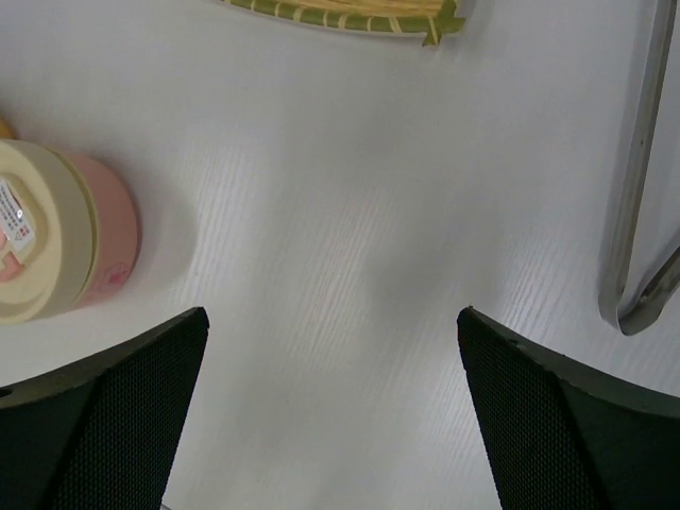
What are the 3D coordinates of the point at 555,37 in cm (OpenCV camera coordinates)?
(11.4, -11.7, 21.8)

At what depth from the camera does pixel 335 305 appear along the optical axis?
10.36 inches

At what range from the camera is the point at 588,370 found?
0.090m

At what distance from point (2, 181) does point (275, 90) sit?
0.173 metres

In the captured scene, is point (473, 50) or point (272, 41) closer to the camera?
point (473, 50)

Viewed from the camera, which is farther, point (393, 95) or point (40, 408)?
point (393, 95)

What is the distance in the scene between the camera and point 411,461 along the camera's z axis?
10.16 inches

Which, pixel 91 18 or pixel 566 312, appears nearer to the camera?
pixel 566 312

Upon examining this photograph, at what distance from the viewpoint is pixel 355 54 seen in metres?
0.247

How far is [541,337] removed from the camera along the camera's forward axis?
0.232 meters

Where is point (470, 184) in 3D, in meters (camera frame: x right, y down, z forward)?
(0.074, -0.042, 0.236)

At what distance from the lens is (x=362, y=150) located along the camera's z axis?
0.250m

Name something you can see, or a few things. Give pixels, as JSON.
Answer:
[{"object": "yellow woven mat", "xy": [351, 14]}]

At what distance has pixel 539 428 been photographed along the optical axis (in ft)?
0.297

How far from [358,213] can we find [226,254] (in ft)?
0.311

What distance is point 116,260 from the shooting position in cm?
28.0

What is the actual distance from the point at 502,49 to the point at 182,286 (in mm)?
249

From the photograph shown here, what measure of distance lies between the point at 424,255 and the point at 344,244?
4.9cm
